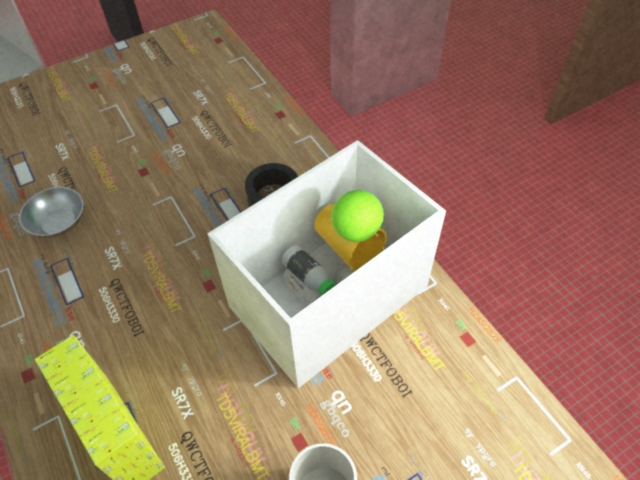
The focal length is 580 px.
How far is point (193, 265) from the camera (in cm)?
110.4
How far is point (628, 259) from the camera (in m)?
2.070
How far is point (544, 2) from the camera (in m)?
3.004
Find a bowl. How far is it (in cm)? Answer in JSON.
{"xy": [51, 212], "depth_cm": 118.2}
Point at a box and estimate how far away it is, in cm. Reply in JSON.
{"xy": [98, 413], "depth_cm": 77.7}
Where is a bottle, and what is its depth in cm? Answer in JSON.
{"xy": [307, 270], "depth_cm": 98.1}
